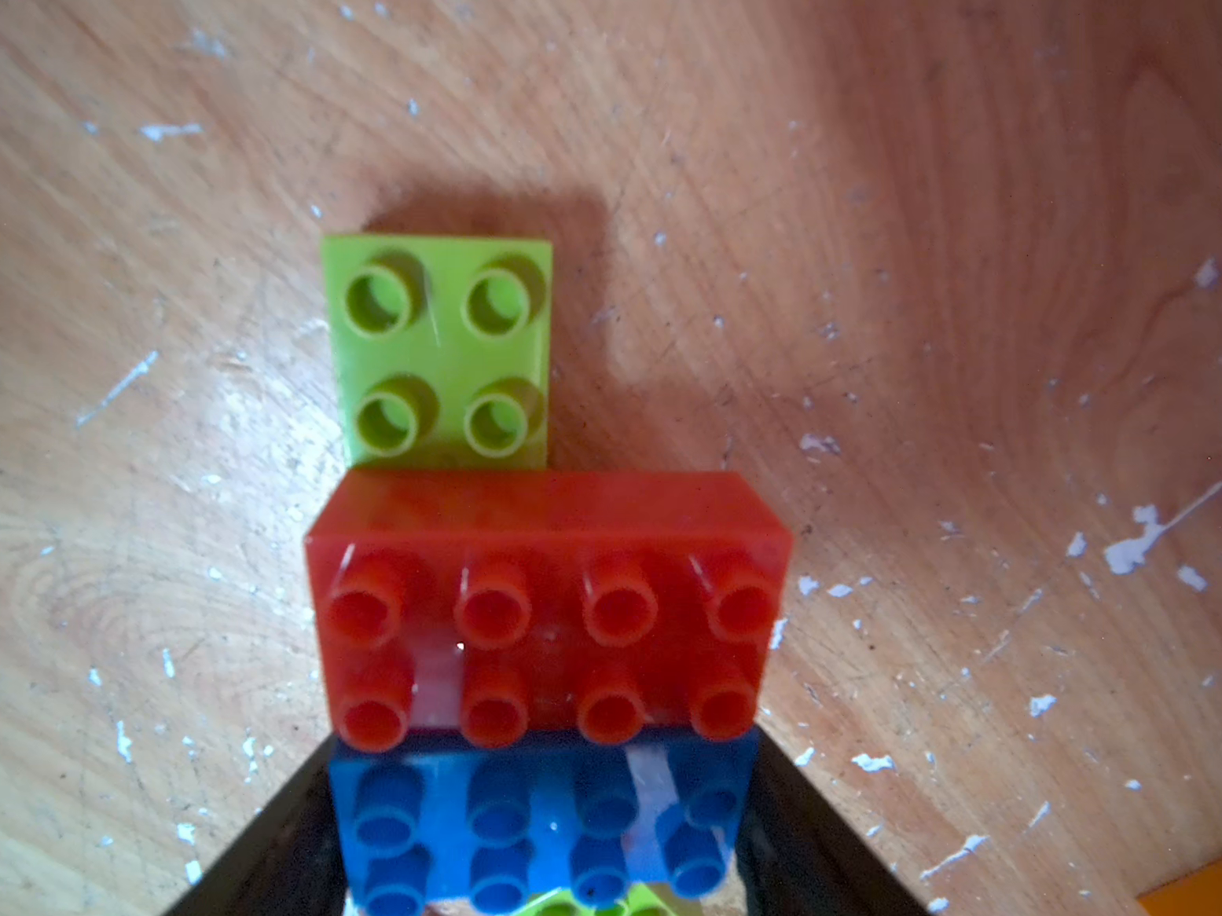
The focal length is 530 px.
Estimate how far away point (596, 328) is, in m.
0.097
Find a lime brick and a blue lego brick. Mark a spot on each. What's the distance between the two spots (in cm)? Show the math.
Lime brick: pixel (440, 305), depth ≈ 7.5 cm
Blue lego brick: pixel (461, 800), depth ≈ 7.9 cm
Difference in the image plane ≈ 6.8 cm
Depth difference = 7.9 - 7.5 = 0.4 cm
Distance = sqrt(difference in the image plane^2 + depth difference^2) = sqrt(6.8^2 + 0.4^2) = 6.8 cm
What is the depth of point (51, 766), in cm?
12.7
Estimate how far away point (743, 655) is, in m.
0.077
